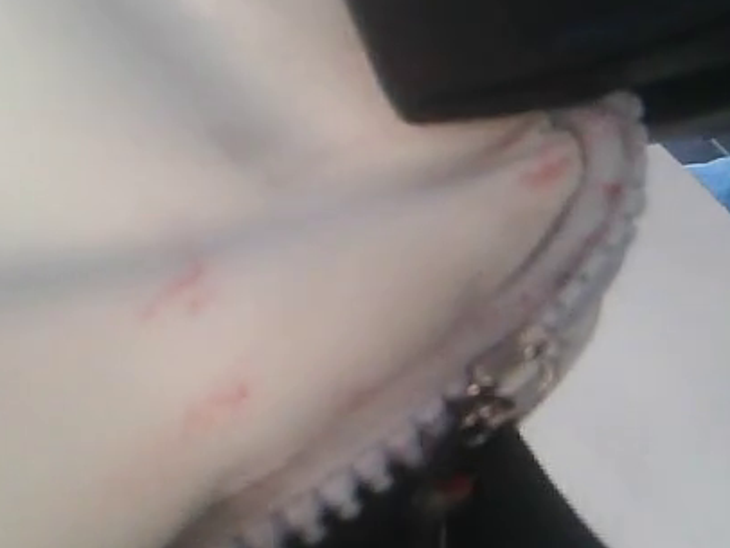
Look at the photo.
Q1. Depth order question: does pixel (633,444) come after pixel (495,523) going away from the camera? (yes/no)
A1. yes

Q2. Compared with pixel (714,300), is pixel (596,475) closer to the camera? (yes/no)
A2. yes

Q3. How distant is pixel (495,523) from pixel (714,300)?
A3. About 0.399 m.

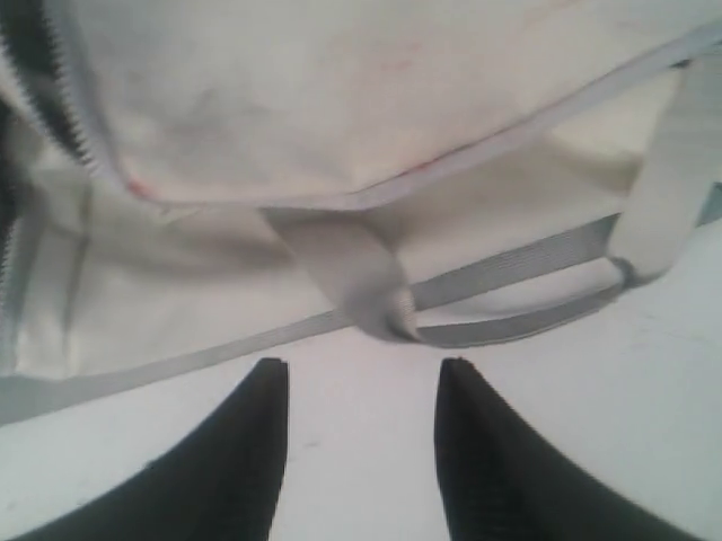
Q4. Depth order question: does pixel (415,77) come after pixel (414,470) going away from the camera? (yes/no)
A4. no

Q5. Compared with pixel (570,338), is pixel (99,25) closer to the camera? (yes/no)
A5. yes

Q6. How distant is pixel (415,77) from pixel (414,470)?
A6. About 0.214 m.

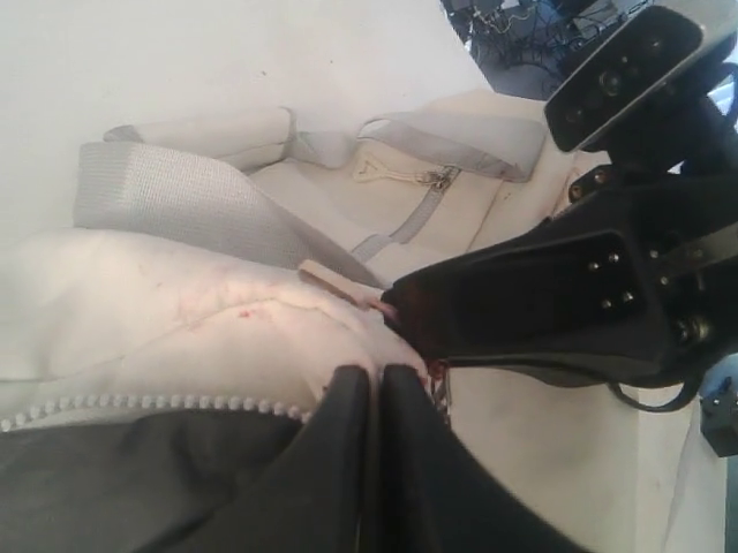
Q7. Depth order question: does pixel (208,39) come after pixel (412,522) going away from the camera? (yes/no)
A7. yes

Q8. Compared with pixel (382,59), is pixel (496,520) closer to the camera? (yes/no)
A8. yes

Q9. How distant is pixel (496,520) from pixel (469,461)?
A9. About 0.015 m.

